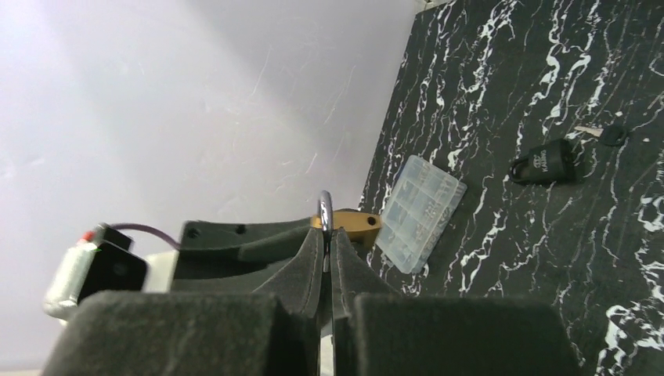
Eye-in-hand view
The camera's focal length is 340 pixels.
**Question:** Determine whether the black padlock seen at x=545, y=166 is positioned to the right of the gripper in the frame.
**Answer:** yes

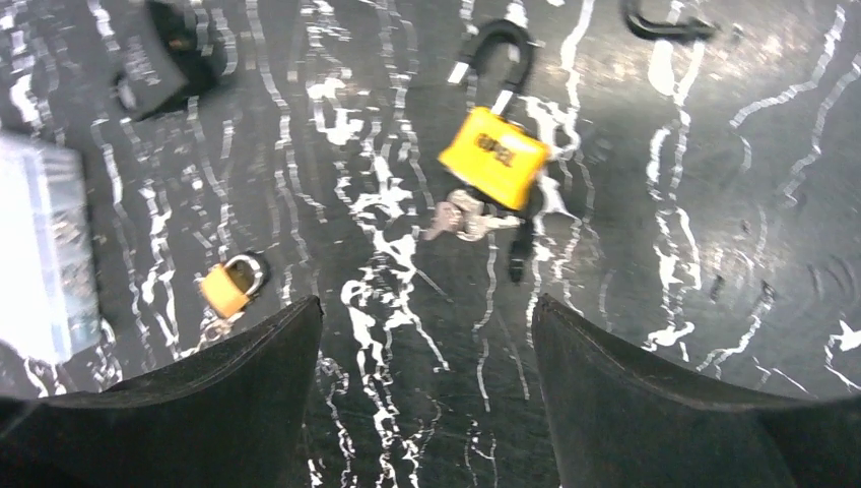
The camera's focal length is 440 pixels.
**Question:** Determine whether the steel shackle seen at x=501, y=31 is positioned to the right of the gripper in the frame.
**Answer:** yes

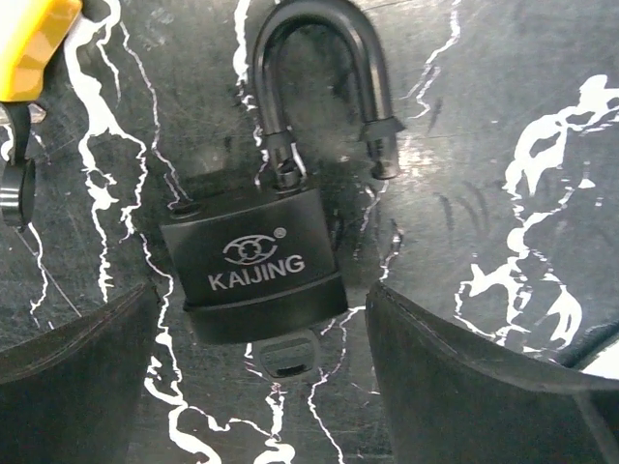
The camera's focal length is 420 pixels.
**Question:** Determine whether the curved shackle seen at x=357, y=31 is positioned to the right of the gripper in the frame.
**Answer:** yes

